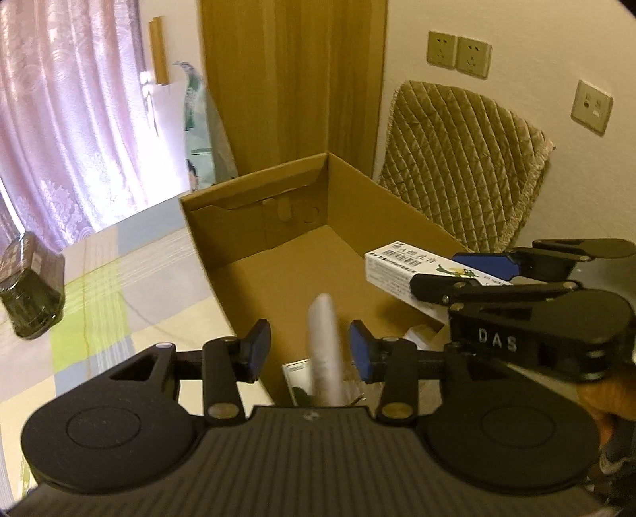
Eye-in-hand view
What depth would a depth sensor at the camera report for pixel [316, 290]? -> about 384 mm
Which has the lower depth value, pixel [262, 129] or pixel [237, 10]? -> pixel [237, 10]
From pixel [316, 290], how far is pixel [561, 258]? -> about 295 mm
